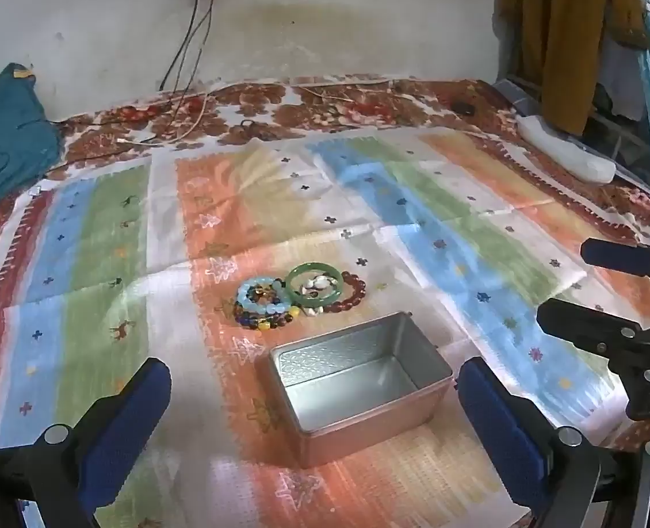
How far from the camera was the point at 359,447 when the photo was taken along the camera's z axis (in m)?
0.282

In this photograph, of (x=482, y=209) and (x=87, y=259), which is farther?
(x=482, y=209)

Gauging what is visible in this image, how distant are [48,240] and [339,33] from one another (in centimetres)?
105.7

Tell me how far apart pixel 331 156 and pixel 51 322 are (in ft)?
2.110

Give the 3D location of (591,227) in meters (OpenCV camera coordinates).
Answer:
(0.622, -0.084, 0.649)

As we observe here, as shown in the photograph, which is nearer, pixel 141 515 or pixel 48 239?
pixel 141 515

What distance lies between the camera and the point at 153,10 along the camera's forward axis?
29.92 inches

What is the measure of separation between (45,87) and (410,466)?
1.309m

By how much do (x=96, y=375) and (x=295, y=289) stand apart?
268 millimetres

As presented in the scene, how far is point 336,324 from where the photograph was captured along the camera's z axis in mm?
416

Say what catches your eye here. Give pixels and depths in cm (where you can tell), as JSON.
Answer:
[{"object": "green bangle", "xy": [314, 281]}, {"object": "floral bedsheet", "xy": [354, 102], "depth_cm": 102.6}, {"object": "empty silver metal tin", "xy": [356, 386], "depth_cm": 34.0}, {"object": "multicoloured bead strand", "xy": [264, 319]}, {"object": "dark red bead bracelet", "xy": [356, 294]}]

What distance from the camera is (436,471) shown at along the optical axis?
0.865ft

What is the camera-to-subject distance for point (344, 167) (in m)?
0.732

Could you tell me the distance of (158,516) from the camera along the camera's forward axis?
21.1 cm

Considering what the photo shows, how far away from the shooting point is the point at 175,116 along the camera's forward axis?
88.6 cm

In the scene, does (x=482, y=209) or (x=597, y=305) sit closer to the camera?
(x=597, y=305)

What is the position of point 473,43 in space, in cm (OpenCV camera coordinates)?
(61.7, -90.5, 115.7)

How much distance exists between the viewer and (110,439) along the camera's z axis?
6.9 centimetres
